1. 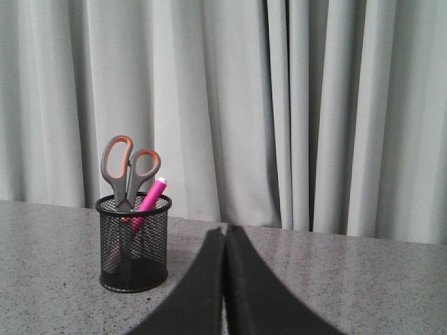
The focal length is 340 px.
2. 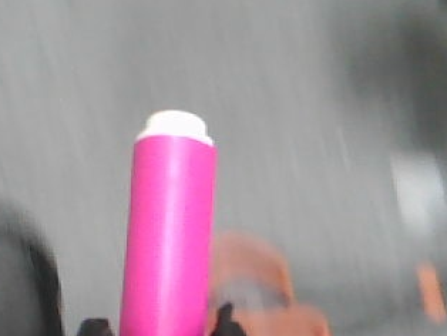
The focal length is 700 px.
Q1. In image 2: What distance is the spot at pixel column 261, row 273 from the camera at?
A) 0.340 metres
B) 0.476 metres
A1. A

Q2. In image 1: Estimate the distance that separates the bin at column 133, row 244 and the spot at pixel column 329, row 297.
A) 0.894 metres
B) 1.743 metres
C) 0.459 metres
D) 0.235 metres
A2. D

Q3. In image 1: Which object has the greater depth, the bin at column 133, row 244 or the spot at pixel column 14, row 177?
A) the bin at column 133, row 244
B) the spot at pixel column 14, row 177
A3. B

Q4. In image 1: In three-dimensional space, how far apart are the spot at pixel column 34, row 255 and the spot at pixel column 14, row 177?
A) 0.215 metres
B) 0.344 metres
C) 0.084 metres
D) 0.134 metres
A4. B

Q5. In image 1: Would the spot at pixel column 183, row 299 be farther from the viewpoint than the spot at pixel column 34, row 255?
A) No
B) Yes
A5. A

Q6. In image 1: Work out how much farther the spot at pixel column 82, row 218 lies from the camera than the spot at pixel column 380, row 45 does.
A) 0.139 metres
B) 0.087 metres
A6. B

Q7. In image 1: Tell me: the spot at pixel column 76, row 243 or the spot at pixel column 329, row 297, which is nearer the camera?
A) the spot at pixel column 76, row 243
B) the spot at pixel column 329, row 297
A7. B

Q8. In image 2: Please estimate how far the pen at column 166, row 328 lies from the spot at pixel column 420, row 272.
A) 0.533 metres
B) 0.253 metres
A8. B

